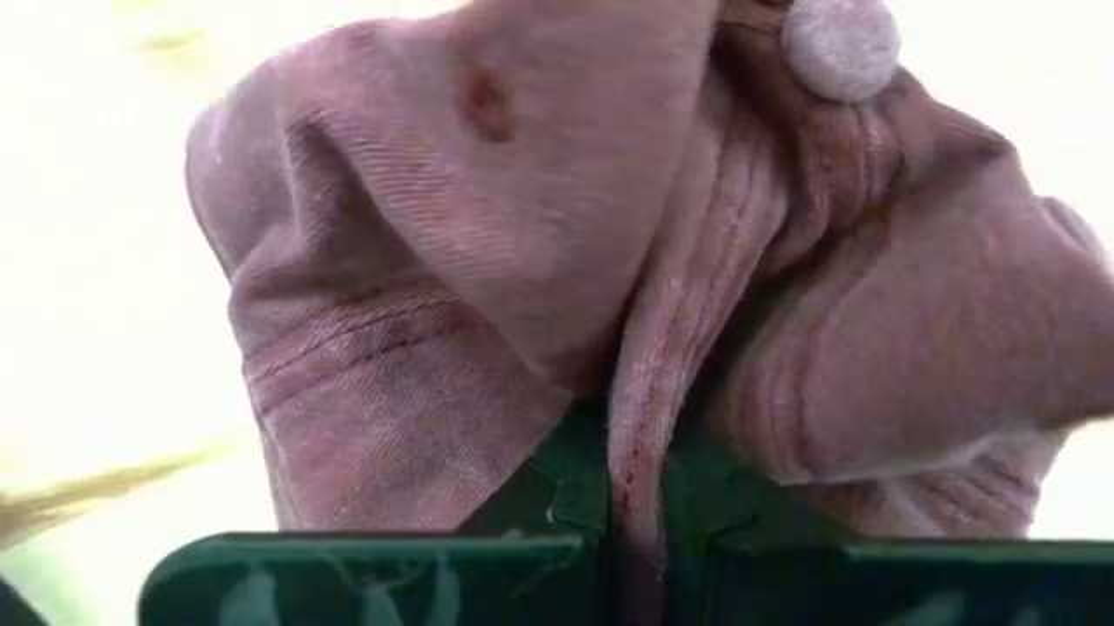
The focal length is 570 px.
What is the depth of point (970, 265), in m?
0.086
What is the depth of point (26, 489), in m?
0.129
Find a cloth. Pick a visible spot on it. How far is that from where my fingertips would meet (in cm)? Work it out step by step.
Where the fingertips would meet: at (614, 417), depth ≈ 11.0 cm
Cloth: at (543, 206), depth ≈ 7.8 cm
Ahead = object depth - fingertip depth = 7.8 - 11.0 = -3.2 cm
Right of the fingertips ≈ -1.3 cm
Down from the fingertips ≈ -3.5 cm
Straight-line distance = √(ahead² + right² + down²) = √((-3.2)² + (-1.3)² + (-3.5)²) = 4.9 cm
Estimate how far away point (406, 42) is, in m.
0.079
